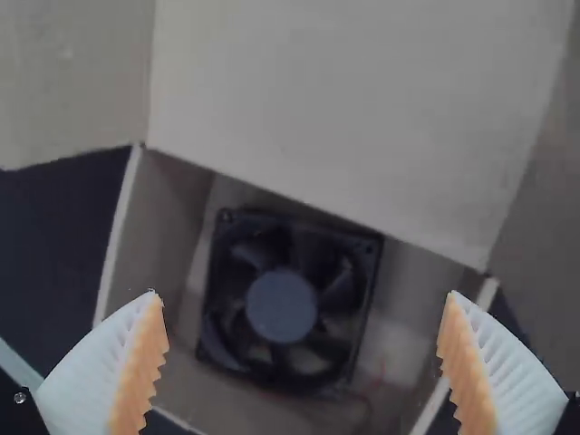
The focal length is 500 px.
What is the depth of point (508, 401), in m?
0.10
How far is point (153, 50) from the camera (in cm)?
19.7
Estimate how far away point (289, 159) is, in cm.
19.6
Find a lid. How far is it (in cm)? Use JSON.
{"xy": [353, 109], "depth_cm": 17.9}
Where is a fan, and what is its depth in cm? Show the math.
Pixel: (285, 308)
Opposite edges: (206, 289), (364, 319)
Size in the image = √((364 - 206)² + (319 - 289)²) = 161 px
True size ≈ 9.2 cm
Distance from the camera = focal length × true size / size in the image = 500 × 9.2 / 161 = 28.6 cm
